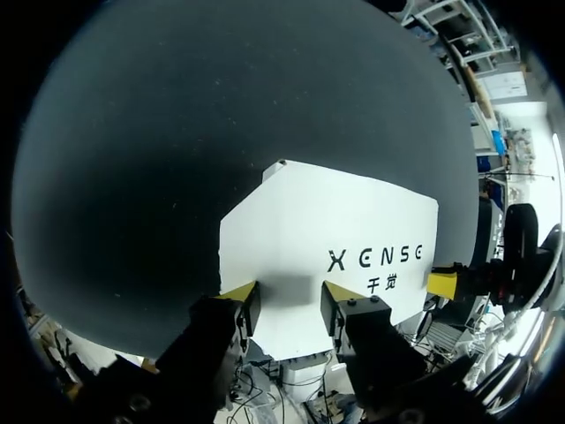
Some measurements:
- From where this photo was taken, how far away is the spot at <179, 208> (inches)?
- 4.8in
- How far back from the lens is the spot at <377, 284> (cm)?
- 14.2cm
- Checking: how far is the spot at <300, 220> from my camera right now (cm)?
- 11.4cm
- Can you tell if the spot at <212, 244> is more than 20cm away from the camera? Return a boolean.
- false
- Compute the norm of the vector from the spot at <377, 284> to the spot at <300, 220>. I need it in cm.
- 9.3cm
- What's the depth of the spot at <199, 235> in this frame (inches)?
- 5.1in
